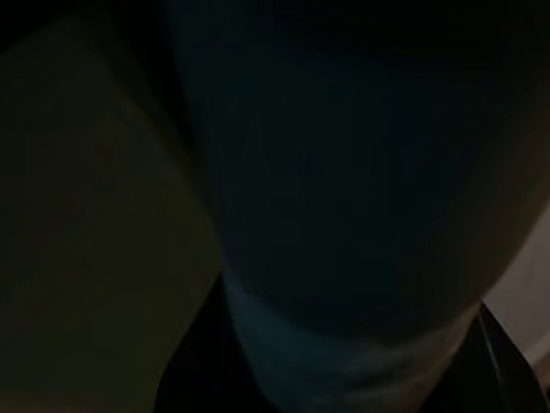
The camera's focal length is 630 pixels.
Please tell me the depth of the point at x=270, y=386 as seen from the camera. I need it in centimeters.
Around 6.8 centimeters.

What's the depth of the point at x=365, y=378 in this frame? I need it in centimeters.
Around 6.2 centimeters.

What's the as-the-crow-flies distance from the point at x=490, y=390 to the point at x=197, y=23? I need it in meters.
Around 0.049 meters.

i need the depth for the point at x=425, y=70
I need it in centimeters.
Around 4.7 centimeters.

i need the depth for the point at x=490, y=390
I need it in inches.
Around 2.6 inches.

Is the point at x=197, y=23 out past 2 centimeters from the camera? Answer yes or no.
Yes.

